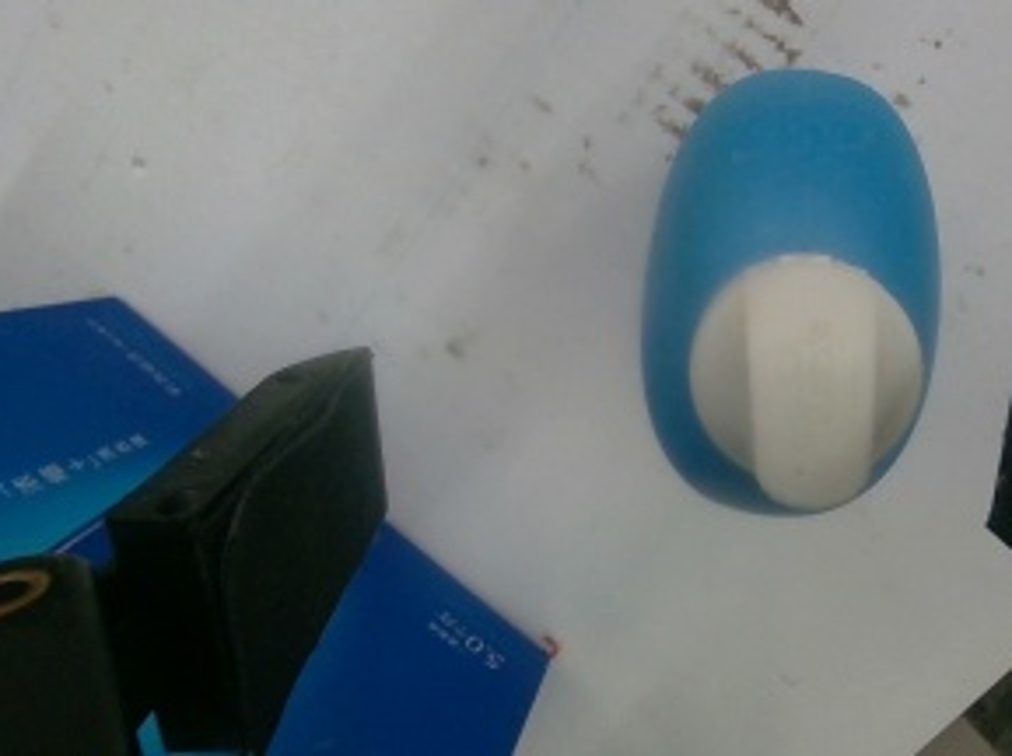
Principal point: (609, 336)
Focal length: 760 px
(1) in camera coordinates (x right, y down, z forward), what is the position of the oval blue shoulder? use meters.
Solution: (0.030, -0.026, 0.124)
